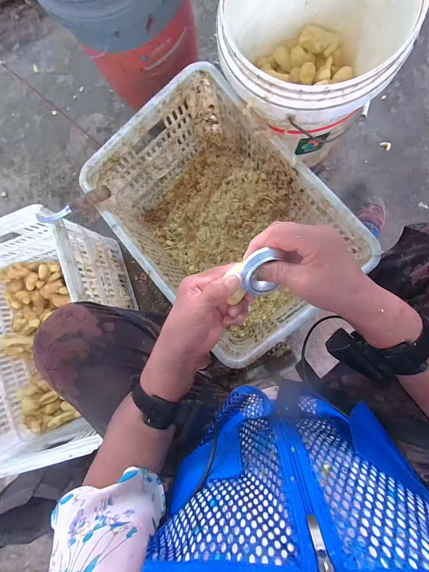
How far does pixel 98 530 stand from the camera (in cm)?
23.3

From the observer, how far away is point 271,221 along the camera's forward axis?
24.26 inches

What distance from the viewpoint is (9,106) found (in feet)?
2.73

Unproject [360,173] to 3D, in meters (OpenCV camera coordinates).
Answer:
(0.438, -0.335, 0.710)

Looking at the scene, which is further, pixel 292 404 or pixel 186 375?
pixel 292 404

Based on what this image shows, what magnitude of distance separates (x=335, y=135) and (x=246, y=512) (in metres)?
0.63

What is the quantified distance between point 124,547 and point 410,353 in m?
0.33

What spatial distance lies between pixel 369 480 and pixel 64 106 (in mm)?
1171

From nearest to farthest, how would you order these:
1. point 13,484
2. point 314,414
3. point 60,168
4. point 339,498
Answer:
1. point 339,498
2. point 314,414
3. point 13,484
4. point 60,168

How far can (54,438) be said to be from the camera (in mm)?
576

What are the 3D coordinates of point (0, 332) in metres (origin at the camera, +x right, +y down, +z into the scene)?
(-0.590, 0.127, 0.653)

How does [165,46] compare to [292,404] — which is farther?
[165,46]

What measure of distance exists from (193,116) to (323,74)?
0.30 m

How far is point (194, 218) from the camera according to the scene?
66.5 cm

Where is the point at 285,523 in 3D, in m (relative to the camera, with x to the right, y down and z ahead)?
(0.058, 0.193, 0.193)

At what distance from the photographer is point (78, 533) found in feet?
0.77

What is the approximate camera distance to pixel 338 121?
0.44 m

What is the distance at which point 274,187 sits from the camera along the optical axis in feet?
1.89

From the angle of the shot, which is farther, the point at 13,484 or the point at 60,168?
the point at 60,168

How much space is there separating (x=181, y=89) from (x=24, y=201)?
701mm

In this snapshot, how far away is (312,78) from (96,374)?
73.1 cm

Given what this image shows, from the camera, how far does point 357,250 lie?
47.1 centimetres

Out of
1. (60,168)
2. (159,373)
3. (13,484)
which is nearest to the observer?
(159,373)
